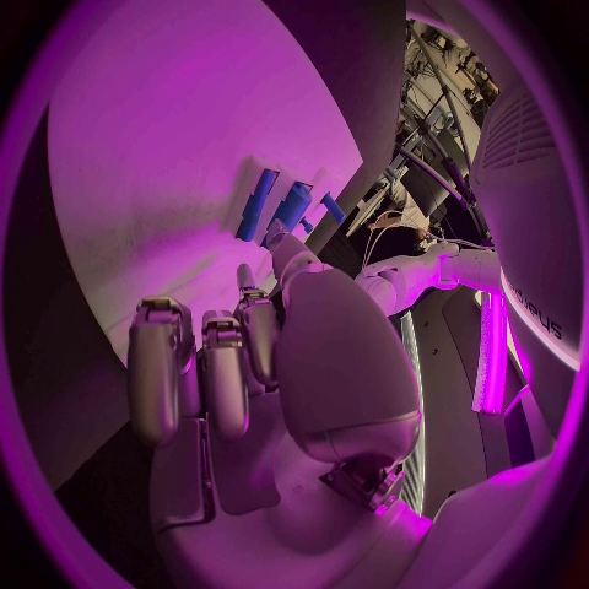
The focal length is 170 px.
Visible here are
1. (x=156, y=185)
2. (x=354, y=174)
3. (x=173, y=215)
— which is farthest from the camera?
(x=354, y=174)

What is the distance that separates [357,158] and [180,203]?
0.280m

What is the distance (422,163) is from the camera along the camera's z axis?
17.52 inches

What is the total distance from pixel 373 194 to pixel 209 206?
6.013ft

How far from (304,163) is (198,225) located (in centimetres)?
11.0

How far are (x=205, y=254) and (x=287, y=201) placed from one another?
0.259ft

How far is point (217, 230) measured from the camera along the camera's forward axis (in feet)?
0.400

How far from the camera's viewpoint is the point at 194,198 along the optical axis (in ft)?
0.273

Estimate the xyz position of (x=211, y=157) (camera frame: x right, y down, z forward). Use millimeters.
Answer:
(-43, -60, 73)

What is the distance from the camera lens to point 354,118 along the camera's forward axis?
14.0 centimetres

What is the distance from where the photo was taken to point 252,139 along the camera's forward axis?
0.274 feet

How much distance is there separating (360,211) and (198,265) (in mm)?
1728

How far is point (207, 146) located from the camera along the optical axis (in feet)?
0.218

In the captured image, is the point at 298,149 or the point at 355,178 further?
the point at 355,178

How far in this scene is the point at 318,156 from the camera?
150 millimetres

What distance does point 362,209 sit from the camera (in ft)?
4.910

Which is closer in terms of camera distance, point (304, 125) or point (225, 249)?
point (304, 125)

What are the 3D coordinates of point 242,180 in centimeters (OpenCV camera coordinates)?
(-3.4, -6.4, 10.4)

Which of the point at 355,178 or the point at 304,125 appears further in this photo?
the point at 355,178

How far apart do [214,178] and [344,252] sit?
2.105 metres

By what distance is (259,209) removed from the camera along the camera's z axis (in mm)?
116

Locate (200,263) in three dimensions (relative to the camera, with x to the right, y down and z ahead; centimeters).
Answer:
(-7.9, -2.1, 13.2)

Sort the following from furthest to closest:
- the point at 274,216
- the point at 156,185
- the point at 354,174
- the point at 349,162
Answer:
the point at 354,174
the point at 349,162
the point at 274,216
the point at 156,185
